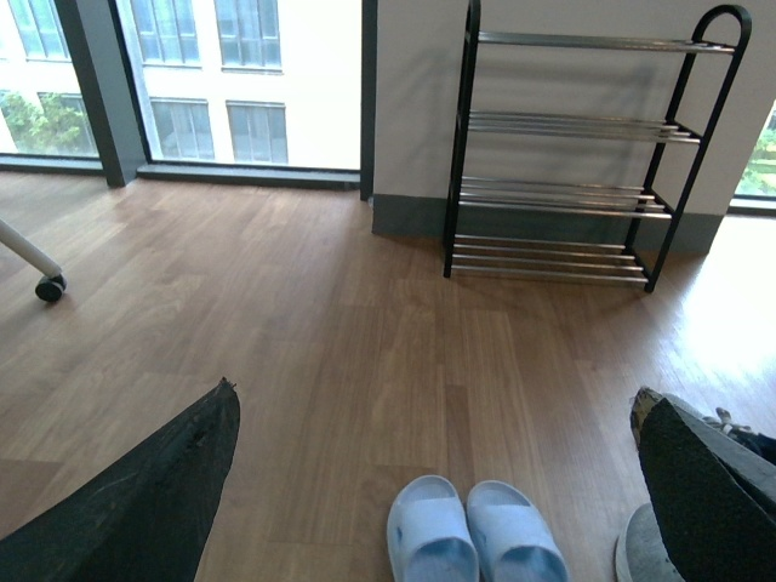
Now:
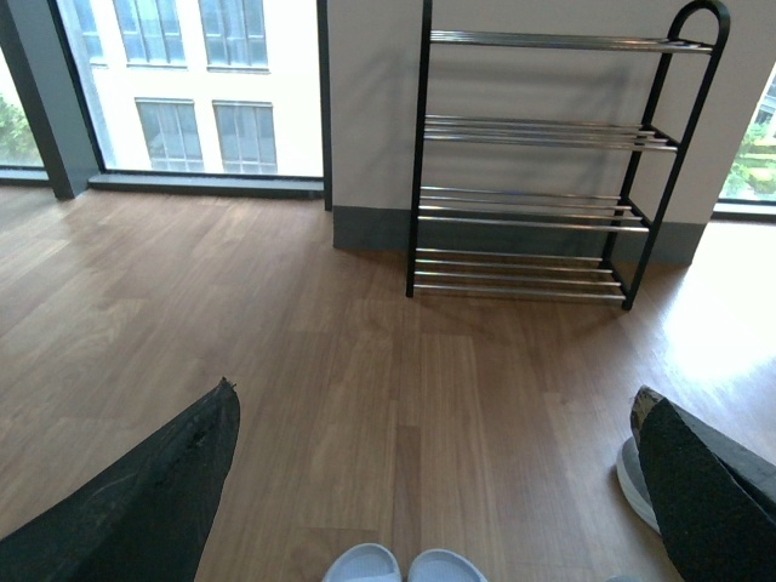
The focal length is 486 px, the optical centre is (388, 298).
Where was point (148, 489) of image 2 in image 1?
on the gripper
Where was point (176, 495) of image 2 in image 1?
on the gripper
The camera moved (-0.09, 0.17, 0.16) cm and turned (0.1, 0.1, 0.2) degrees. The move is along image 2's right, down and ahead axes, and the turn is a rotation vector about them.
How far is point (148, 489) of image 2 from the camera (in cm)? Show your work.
In image 1: it moves with the camera, so can't triangulate
Estimated depth ≈ 7.0 cm
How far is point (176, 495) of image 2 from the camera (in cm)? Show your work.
In image 1: it moves with the camera, so can't triangulate
Estimated depth ≈ 7.6 cm
